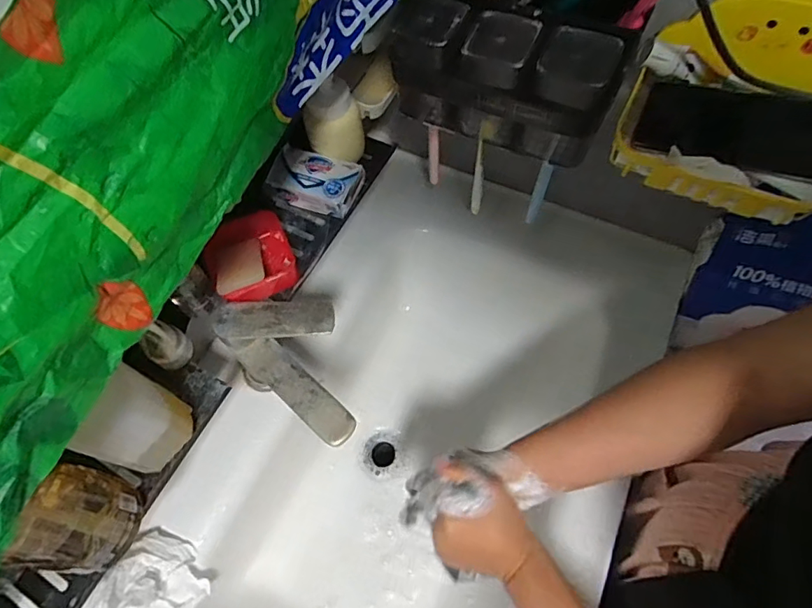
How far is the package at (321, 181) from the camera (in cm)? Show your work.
Edges: (269, 170), (359, 194)
Real size ≈ 10.6 cm
Size in the image = √((359 - 269)² + (194 - 170)²) = 93 px
Focal length ≈ 500 px
Distance = focal length · real size / size in the image = 500 · 10.6 / 93 = 57.0 cm
